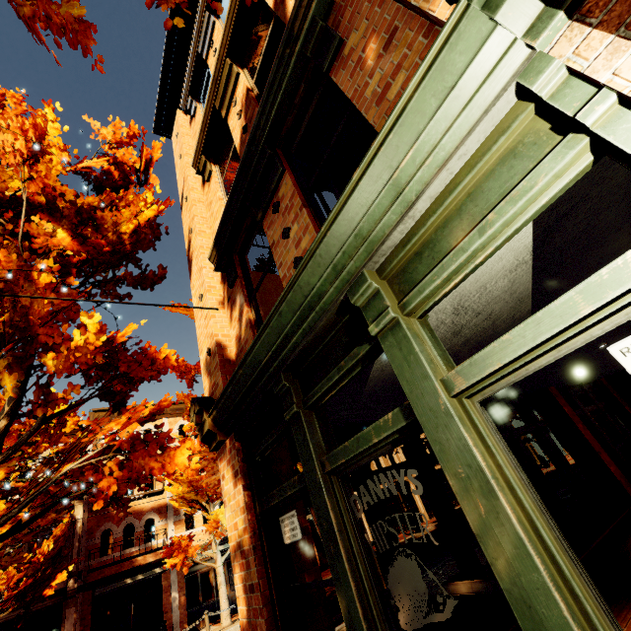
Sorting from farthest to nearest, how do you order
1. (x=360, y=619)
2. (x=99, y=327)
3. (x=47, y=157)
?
(x=47, y=157), (x=99, y=327), (x=360, y=619)

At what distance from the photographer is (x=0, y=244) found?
4.03m

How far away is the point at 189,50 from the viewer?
8.29 metres

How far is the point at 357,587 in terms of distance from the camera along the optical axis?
7.70 ft

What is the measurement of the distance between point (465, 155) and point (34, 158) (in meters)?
6.41

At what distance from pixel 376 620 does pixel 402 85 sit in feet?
12.5

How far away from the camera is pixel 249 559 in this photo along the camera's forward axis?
3.60 meters

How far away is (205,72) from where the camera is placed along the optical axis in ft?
26.1

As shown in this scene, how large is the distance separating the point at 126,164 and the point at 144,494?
1677cm

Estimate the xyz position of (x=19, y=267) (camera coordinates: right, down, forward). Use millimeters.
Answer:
(-3723, -601, 3965)

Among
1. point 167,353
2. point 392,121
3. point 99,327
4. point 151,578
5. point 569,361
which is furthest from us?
point 151,578

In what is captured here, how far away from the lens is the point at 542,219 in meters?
2.35

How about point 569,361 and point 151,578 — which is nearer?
point 569,361

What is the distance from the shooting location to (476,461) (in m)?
1.62

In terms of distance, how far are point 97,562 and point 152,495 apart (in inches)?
132

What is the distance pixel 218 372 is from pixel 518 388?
789cm

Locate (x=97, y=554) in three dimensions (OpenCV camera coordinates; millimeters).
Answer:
(-10751, 11770, 15531)

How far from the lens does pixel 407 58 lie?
2.24 metres

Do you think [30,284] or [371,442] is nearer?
[371,442]

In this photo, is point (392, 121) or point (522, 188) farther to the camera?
point (392, 121)

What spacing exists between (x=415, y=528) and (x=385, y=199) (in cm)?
549

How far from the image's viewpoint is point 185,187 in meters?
7.46

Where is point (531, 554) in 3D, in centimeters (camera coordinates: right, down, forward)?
(96, 106, 140)
